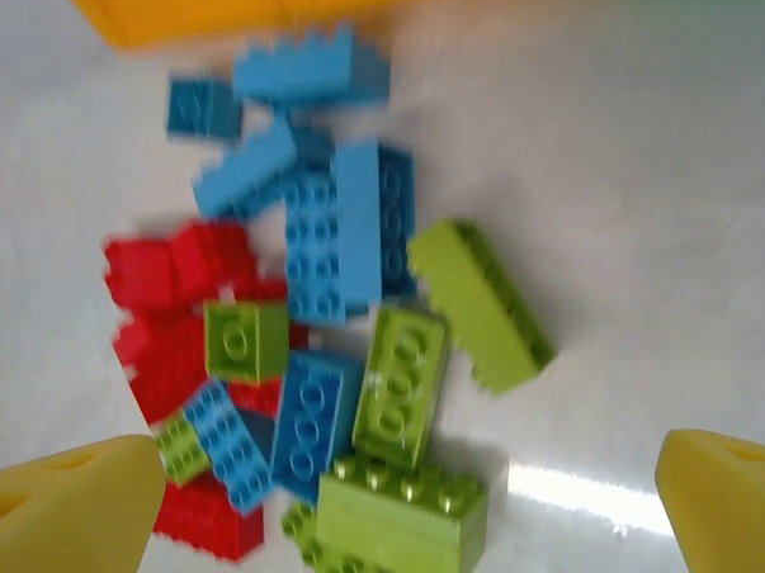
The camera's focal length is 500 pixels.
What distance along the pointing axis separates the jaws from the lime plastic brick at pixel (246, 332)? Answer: 111 millimeters
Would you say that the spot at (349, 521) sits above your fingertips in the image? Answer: no
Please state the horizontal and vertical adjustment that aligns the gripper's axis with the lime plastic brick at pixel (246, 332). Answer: left 67 millimeters; down 45 millimeters
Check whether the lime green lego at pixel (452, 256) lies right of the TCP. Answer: yes
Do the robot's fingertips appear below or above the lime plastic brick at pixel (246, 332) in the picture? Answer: below
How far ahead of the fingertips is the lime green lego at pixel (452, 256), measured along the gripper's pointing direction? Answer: 93 millimeters
